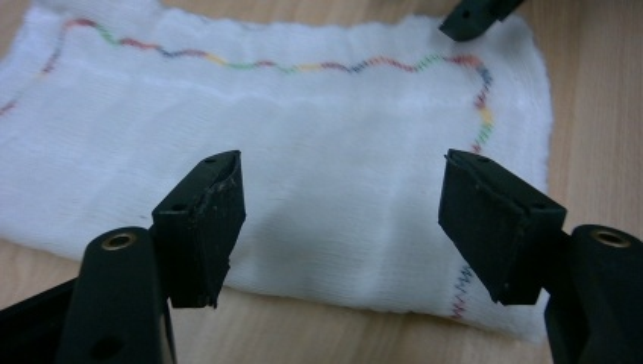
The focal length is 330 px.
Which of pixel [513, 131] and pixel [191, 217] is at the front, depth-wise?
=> Pixel [191, 217]
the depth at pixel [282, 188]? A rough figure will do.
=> 141 millimeters
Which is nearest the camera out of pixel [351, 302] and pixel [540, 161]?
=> Pixel [351, 302]
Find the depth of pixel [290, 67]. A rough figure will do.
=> 173 millimeters
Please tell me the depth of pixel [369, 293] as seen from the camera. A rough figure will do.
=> 123 millimeters
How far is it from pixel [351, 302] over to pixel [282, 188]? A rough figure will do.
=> 54 millimeters
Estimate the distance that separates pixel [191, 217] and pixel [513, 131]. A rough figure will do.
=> 146 millimeters
